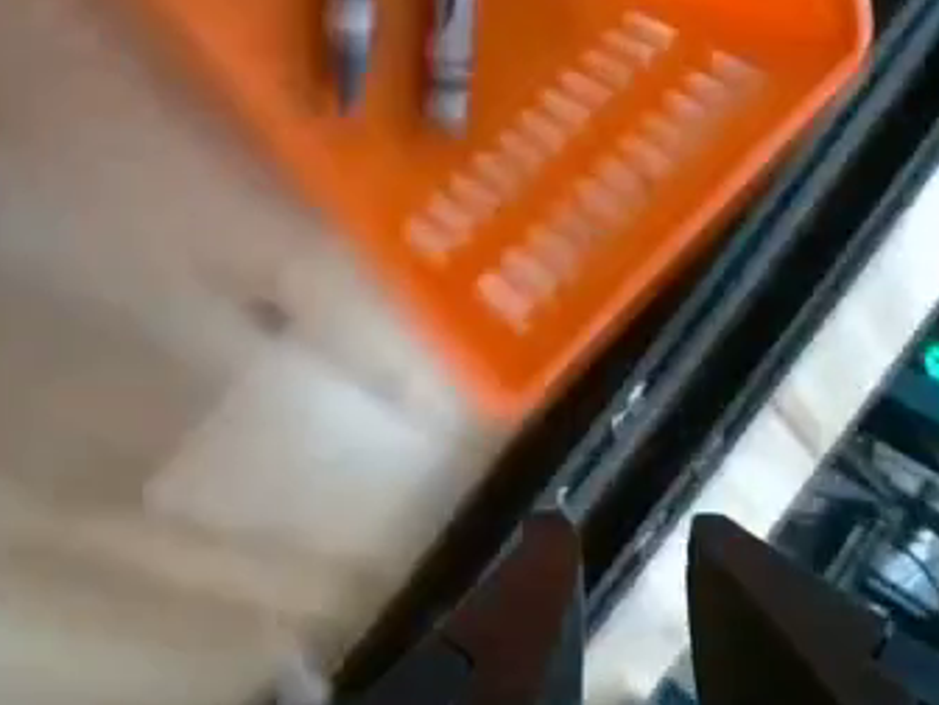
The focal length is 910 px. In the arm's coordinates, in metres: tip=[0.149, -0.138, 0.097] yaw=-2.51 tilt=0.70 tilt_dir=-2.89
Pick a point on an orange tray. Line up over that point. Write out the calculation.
Orange tray: pixel (672, 4)
Going straight down, the gripper lands at: (265, 235)
Error right in the image ≈ 0.099 m
Error up in the image ≈ 0.034 m
Image right, in the arm's axes = (cos(yaw), sin(yaw)) = (cos(-2.51), sin(-2.51)) = (-0.807, -0.590)
Image up, in the arm's axes = (-sin(yaw), cos(yaw)) = (0.590, -0.807)
Move = error right × image right + error up × image up = 0.099 × (-0.807, -0.590) + 0.034 × (0.590, -0.807) = (-0.060, -0.086) m
New position = tip + move = (0.149, -0.138) + (-0.060, -0.086) = (0.089, -0.224) m
Length of the move = √((-0.060)² + (-0.086)²) = 0.105 m
Lined up before moving (within 0.02 m)? 0.105 ≥ 0.02, so no
